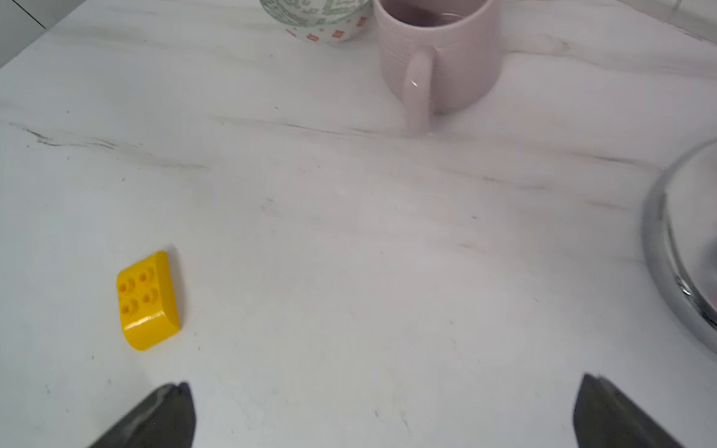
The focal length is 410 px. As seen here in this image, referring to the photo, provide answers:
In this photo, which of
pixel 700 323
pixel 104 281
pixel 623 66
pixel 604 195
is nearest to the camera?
pixel 700 323

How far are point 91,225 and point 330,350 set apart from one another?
236 mm

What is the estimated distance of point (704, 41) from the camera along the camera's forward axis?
308 mm

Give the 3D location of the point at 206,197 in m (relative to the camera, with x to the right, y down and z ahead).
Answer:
(-0.127, -0.023, 0.355)

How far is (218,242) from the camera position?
0.34m

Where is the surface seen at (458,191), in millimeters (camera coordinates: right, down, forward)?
(76, -24, 310)

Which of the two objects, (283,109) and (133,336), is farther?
(283,109)

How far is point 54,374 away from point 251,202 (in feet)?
0.60

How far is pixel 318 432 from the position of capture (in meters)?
0.28

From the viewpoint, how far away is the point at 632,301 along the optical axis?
264mm

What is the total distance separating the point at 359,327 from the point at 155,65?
325 mm

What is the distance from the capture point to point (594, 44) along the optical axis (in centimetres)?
32.5

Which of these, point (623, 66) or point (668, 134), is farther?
point (623, 66)

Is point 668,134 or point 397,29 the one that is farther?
point 668,134

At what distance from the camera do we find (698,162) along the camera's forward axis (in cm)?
26.1

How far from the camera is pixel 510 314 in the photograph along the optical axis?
0.28 m

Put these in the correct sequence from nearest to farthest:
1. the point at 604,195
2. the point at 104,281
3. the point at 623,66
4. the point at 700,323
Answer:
the point at 700,323
the point at 604,195
the point at 623,66
the point at 104,281

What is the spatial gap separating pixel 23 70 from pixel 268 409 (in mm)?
440

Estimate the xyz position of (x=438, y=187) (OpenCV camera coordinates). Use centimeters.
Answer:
(6.2, -2.7, 31.5)

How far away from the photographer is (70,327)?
34.2 centimetres

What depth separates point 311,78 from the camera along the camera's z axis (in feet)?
1.22

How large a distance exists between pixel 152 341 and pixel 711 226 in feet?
1.26

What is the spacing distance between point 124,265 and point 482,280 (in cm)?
28.1
